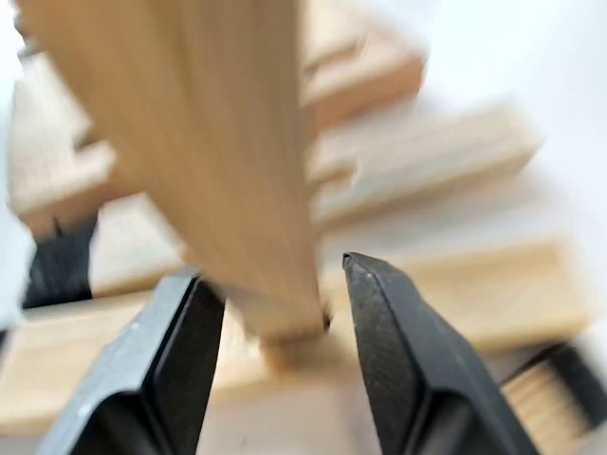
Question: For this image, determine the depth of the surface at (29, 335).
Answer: 121 mm.

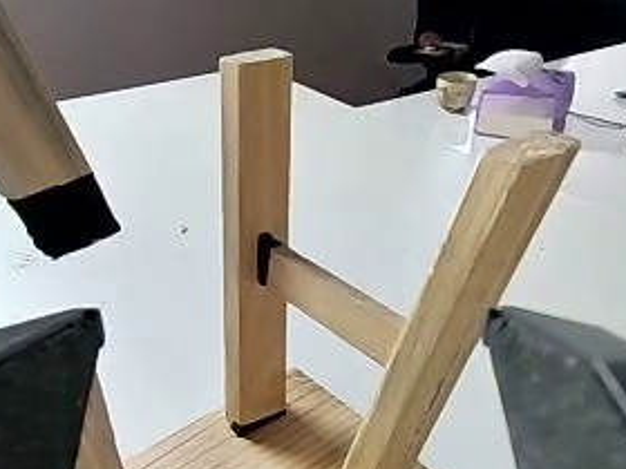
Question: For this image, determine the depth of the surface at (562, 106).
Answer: 825 mm.

